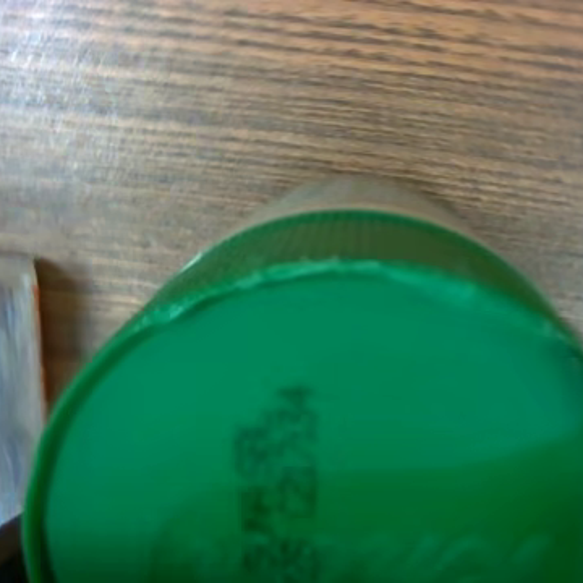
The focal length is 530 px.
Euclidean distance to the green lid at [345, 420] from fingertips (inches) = 1.7
